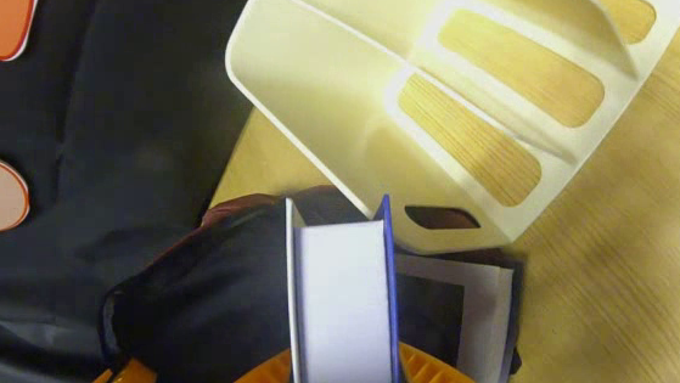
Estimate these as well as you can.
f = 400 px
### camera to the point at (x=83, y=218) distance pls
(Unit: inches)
about 21.6 inches

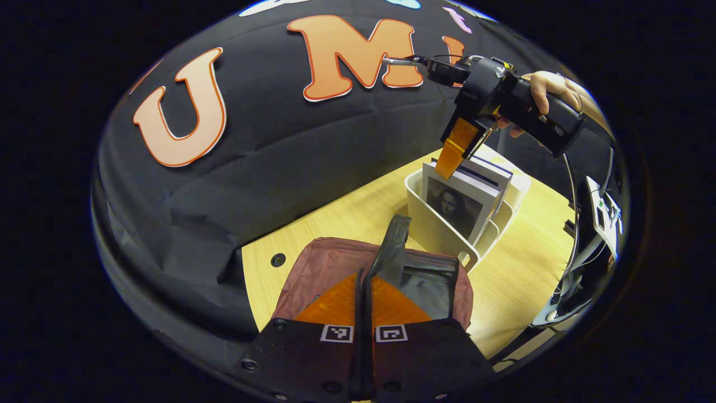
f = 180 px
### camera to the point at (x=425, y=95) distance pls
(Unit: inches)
about 18.4 inches

